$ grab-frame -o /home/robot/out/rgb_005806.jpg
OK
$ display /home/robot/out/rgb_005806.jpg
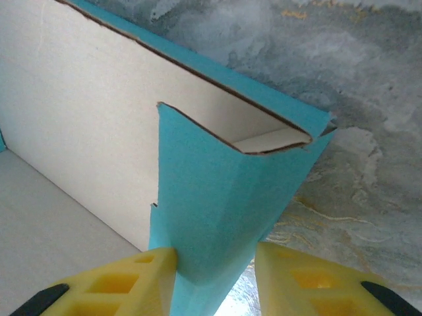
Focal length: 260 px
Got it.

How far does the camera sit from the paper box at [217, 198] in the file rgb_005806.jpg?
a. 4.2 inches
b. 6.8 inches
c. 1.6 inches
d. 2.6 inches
d.
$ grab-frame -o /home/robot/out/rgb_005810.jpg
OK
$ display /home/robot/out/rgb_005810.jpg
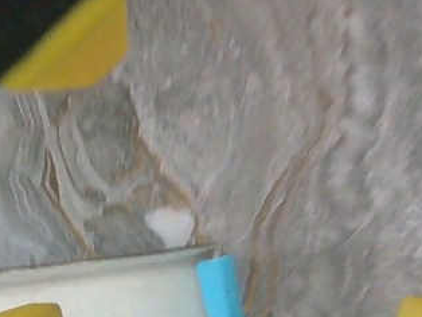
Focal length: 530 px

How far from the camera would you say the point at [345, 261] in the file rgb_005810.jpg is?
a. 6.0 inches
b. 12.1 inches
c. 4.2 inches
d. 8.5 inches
d.
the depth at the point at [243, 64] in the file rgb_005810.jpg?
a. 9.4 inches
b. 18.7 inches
a.
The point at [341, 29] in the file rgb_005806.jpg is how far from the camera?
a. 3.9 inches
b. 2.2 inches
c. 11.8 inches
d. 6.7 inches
b.
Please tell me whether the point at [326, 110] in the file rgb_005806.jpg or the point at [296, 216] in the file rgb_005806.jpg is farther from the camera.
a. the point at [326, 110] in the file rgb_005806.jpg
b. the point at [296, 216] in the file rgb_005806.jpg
b.
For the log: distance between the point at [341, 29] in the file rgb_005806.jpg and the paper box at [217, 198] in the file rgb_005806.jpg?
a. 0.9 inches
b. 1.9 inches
b.
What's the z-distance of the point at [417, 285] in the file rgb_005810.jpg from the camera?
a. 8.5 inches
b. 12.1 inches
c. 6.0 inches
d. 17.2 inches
a.
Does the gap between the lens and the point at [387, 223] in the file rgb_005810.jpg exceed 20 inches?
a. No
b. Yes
a.
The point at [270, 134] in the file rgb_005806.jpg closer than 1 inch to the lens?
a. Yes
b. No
b.
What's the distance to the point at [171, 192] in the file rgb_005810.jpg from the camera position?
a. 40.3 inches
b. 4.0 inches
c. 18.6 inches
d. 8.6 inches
d.
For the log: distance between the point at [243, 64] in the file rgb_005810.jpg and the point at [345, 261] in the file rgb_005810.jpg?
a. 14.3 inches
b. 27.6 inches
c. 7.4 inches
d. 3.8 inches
d.
